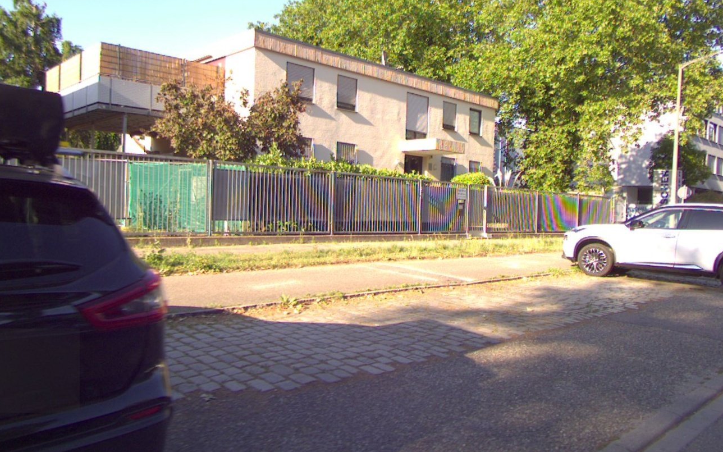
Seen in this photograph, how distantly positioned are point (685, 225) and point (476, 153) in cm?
1904

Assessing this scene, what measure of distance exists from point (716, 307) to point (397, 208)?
10609 mm

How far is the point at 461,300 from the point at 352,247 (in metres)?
5.72

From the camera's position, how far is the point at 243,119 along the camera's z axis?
17.6 meters

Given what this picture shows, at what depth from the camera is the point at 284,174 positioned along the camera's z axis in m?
15.4

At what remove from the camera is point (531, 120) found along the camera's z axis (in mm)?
33531

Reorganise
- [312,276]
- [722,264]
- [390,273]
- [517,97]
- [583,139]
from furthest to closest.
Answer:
[517,97]
[583,139]
[722,264]
[390,273]
[312,276]

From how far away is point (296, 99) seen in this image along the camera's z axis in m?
18.0

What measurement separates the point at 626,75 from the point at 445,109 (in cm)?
864

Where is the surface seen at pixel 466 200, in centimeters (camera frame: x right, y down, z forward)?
(395, -94, 2168)

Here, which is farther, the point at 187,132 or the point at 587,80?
the point at 587,80

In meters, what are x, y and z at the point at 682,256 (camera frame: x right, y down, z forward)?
(6.53, 0.58, 12.20)

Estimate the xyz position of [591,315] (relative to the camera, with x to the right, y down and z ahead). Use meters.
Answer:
(3.18, 1.20, 8.19)

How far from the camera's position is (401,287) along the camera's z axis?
29.7 feet

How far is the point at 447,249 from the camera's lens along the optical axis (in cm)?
1517

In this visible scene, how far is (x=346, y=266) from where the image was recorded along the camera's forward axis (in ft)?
35.8

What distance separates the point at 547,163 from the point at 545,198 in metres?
7.52

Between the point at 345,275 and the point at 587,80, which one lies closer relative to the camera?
the point at 345,275

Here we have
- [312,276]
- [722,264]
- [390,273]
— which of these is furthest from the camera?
[722,264]

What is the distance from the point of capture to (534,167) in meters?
34.6

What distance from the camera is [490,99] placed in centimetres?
3143

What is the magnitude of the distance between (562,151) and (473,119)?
23.1 feet

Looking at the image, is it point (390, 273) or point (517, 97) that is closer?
point (390, 273)
